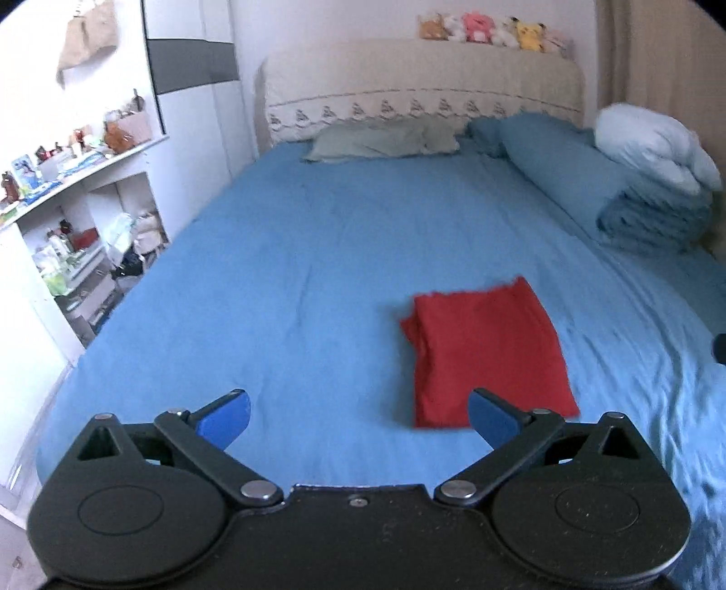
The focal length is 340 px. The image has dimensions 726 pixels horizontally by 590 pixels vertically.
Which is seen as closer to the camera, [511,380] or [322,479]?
[322,479]

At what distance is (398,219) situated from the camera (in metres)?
0.85

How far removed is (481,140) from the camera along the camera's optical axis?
139.9 centimetres

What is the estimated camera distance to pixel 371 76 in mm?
1512

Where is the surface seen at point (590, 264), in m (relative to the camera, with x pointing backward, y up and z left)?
(-0.642, 0.118, -0.524)

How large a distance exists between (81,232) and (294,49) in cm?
148.5

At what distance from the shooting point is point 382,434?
0.40 metres

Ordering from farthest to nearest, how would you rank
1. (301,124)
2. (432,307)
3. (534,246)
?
(301,124) > (534,246) > (432,307)

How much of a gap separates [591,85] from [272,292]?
1872 mm

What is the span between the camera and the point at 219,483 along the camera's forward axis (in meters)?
0.06

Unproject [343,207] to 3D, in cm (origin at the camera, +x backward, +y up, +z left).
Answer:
(-94.0, 31.1, 5.2)

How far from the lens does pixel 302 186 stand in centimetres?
113.5

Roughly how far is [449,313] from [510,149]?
3.345ft

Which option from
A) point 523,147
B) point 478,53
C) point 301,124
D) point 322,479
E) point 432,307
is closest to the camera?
point 322,479

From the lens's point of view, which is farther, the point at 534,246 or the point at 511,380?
the point at 534,246

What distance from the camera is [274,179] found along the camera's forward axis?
1.24m

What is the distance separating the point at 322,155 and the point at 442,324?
1.14 meters

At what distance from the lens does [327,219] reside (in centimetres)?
88.4

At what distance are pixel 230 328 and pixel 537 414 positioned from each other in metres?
0.56

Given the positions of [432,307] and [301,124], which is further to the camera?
[301,124]

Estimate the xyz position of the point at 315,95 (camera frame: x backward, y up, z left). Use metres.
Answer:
(-1.599, 1.240, 0.262)

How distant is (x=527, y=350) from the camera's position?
47.1 centimetres

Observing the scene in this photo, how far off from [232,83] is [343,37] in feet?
2.25
